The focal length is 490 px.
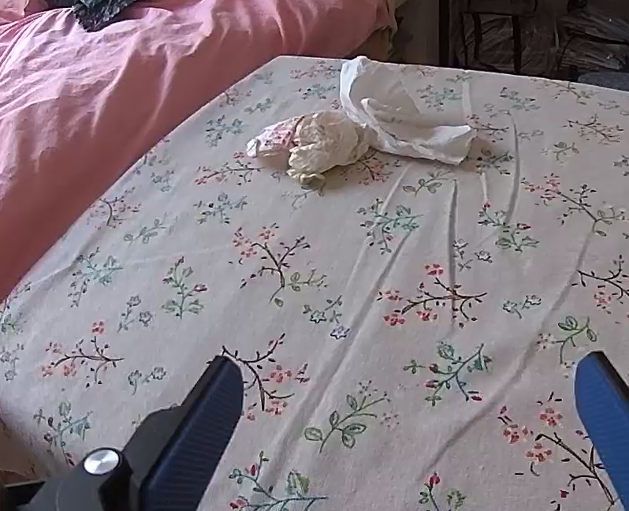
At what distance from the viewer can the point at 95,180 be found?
16.60 inches

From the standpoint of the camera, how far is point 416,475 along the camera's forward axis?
196mm

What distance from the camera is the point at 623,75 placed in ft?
3.401

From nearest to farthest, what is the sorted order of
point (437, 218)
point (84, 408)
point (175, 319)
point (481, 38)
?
1. point (84, 408)
2. point (175, 319)
3. point (437, 218)
4. point (481, 38)

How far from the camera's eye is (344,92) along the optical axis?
0.399 meters

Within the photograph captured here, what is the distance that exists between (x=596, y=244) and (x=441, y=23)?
1.299m

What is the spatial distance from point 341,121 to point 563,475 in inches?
12.08

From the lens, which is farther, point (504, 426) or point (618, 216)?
point (618, 216)

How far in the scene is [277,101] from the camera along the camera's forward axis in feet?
1.625

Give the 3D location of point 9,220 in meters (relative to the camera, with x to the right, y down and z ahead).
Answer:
(-0.266, -0.026, 0.358)

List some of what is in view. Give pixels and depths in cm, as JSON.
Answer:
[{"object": "matt woven floral cloth", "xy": [377, 304], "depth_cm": 27.8}]

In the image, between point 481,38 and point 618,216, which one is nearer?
point 618,216

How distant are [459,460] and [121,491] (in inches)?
6.64

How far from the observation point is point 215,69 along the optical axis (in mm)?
547

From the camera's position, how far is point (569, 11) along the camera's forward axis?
1.325 meters

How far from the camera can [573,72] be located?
131.6 centimetres

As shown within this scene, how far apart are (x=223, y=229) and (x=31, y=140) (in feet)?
0.782

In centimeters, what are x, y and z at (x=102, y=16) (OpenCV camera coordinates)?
(-37.6, -38.7, 69.1)
